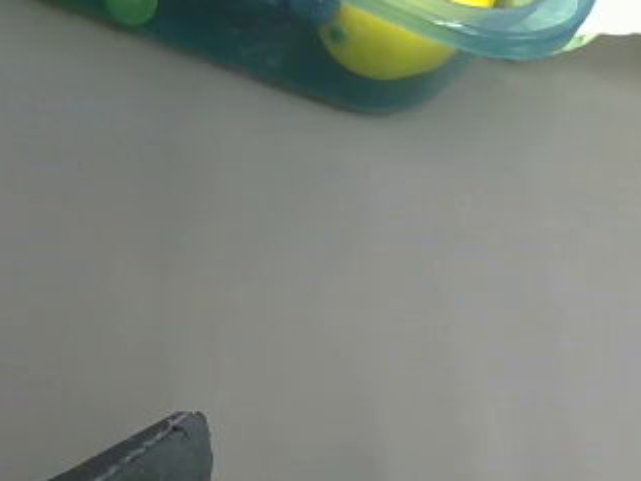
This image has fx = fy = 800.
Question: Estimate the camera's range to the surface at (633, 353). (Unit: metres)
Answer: The camera is 0.334 m from the surface at (633, 353).

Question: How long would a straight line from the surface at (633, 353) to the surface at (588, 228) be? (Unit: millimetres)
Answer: That's roughly 63 mm.

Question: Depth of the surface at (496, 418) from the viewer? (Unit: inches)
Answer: I'd estimate 11.6 in.

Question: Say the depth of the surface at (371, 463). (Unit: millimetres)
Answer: It's about 269 mm away.

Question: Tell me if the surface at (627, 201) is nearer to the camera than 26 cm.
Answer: No

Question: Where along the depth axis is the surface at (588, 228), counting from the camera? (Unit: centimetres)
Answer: Approximately 36.3 cm.

